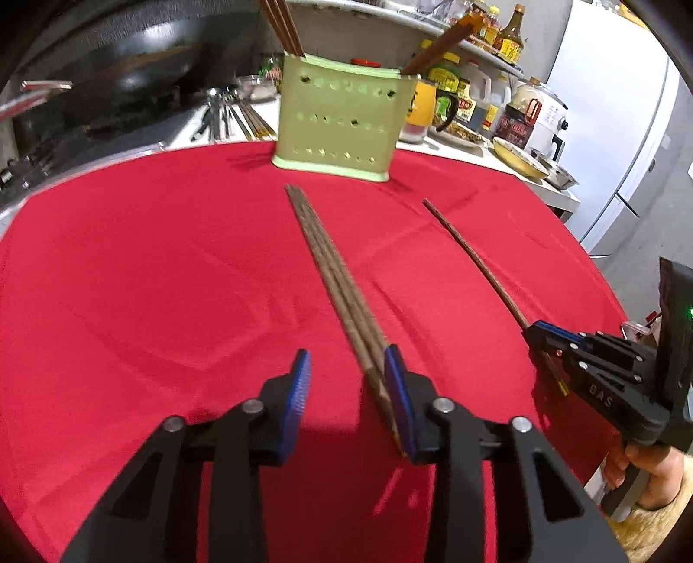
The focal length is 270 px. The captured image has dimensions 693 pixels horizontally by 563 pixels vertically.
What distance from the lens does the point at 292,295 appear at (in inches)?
6.86

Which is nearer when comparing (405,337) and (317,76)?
(405,337)

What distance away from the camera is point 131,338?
5.03 inches

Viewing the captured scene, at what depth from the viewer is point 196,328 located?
145mm

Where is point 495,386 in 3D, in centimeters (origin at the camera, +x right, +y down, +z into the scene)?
(10.6, 6.7, 15.9)

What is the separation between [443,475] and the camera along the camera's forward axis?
0.05 m

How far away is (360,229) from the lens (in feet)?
0.76

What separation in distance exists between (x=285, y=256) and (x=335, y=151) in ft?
0.50

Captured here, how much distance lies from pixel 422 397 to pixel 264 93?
657 millimetres

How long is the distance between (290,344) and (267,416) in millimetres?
81

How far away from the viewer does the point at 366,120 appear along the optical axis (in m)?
0.23

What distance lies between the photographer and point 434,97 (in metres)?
0.36

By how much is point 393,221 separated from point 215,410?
21.8cm

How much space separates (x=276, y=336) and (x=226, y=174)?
0.664ft

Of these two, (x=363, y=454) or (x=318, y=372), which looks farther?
(x=318, y=372)

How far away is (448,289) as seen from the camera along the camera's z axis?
8.14 inches

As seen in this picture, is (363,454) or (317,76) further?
(317,76)

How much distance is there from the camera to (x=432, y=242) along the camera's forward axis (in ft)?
0.79

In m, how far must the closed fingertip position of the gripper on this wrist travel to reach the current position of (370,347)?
0.03

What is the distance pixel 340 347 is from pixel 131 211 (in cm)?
24.1

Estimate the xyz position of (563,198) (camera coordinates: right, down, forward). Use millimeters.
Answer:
(702, -300, 609)

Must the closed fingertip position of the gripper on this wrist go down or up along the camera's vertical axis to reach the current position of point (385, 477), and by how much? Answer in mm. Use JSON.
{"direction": "down", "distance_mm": 63}

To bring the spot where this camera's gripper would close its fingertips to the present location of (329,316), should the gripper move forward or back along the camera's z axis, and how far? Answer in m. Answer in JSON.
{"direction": "forward", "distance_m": 0.040}

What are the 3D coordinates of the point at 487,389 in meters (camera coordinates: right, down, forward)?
(0.097, 0.067, 0.157)

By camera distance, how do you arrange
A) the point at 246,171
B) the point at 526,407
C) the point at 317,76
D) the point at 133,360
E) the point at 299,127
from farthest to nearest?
the point at 246,171 → the point at 299,127 → the point at 317,76 → the point at 526,407 → the point at 133,360

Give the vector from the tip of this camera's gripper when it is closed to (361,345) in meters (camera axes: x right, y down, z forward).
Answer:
(0.010, -0.003, 0.026)

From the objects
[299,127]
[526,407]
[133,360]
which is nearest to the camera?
[133,360]
